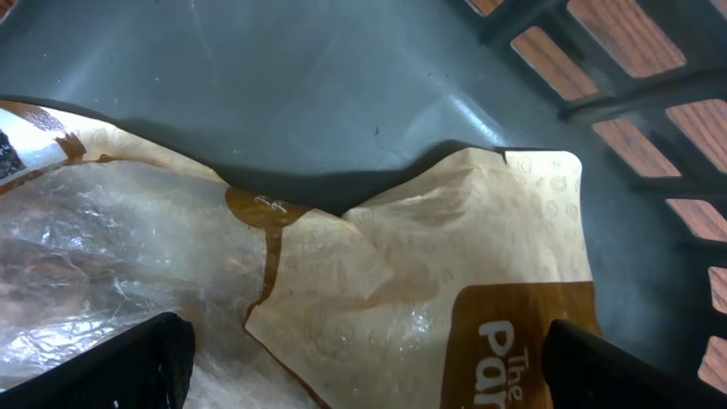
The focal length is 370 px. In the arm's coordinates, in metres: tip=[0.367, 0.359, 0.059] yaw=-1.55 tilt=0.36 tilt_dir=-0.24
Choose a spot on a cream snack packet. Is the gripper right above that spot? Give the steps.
Cream snack packet: pixel (344, 336)
Where the gripper would land: (361, 336)
Gap right in the image: about -0.004 m
Gap up in the image: about 0.001 m
Image right, in the arm's axes = (cos(yaw), sin(yaw)) = (cos(-1.55), sin(-1.55)) = (0.021, -1.000)
Image up, in the arm's axes = (-sin(yaw), cos(yaw)) = (1.000, 0.021)
Move = gap right * image right + gap up * image up = -0.004 * (0.021, -1.000) + 0.001 * (1.000, 0.021) = (0.001, 0.004) m
New position = tip + move = (0.367, 0.359) + (0.001, 0.004) = (0.368, 0.363) m
Length of the move = sqrt(0.001^2 + 0.004^2) = 0.004 m
Lined up (within 0.02 m)? 0.004 < 0.02, so yes
